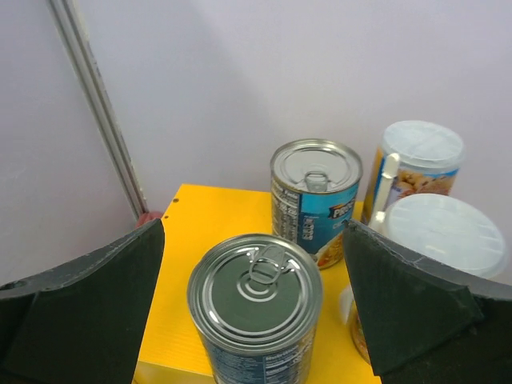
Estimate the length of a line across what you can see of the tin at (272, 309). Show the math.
Actual size ≈ 7.8 cm
Endpoints: (189, 309), (320, 309)
Apparent size = 320 - 189 = 131 px
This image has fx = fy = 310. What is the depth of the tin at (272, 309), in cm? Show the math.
Distance from the camera = focal length × actual size / apparent size = 310 × 7.8 / 131 = 18.5 cm
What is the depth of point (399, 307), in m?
0.091
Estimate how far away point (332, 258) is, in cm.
32.5
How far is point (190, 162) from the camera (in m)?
0.684
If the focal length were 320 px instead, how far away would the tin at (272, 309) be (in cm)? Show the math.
Distance from the camera = focal length × actual size / apparent size = 320 × 7.8 / 131 = 19.1 cm
